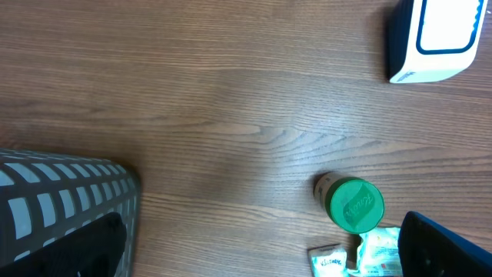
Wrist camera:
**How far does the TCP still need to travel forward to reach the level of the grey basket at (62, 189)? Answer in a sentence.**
In the gripper's forward direction, the gap from the tips to the grey basket at (62, 189) measures 3.6 inches.

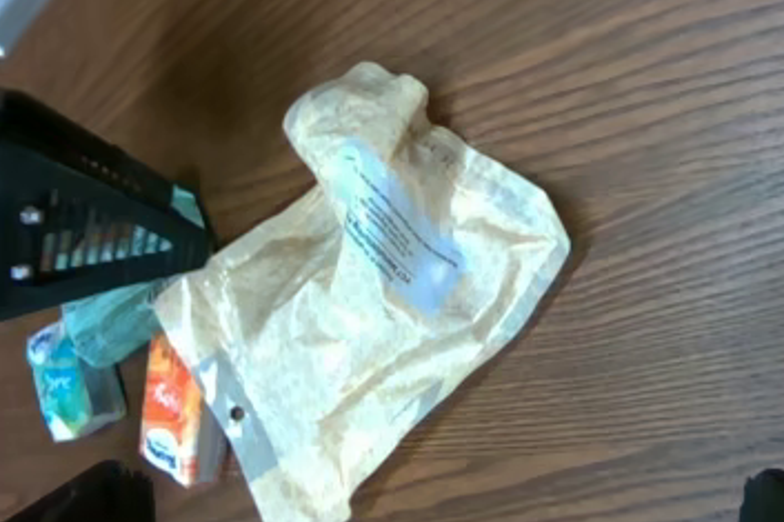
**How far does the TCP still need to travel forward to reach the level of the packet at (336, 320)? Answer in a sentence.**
In the gripper's forward direction, the gap from the tips to the packet at (336, 320) measures 7.8 inches.

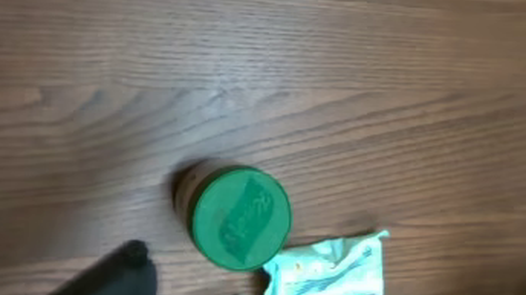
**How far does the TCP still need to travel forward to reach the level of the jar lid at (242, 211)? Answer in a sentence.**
In the gripper's forward direction, the gap from the tips to the jar lid at (242, 211) measures 7.2 inches.

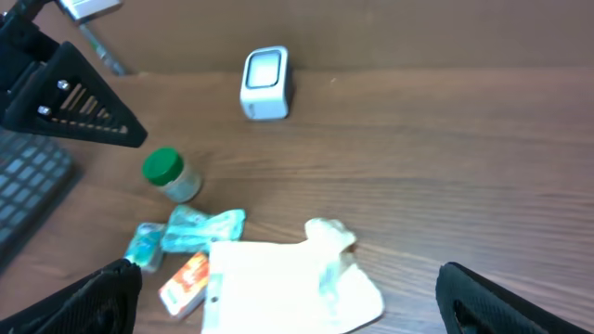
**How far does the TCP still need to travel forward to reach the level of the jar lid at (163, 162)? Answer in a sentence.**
In the gripper's forward direction, the gap from the tips to the jar lid at (163, 162) measures 14.7 inches.

